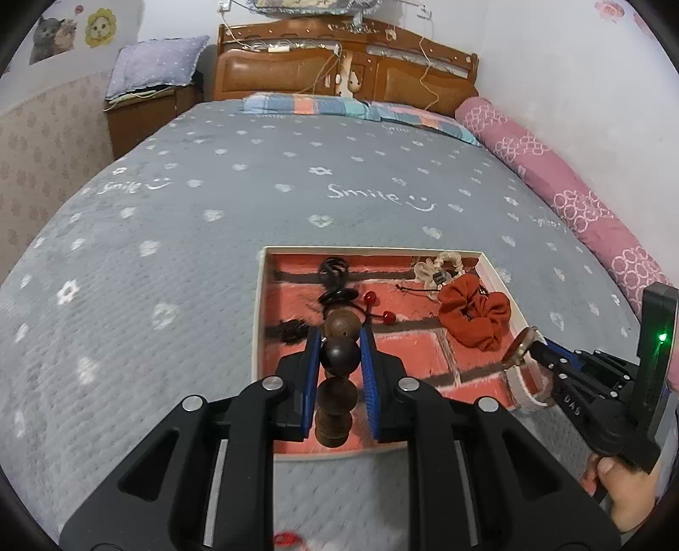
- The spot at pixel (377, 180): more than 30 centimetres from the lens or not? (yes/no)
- Yes
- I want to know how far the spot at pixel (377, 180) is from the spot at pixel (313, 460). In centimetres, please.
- roughly 57.6 centimetres
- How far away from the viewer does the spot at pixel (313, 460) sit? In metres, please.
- Maybe 0.182 metres.
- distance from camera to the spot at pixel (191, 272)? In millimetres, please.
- The depth is 312 millimetres.
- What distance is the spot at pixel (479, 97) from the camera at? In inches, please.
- I'd estimate 49.7 inches.
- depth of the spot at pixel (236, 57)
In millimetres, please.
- 1151 millimetres from the camera.
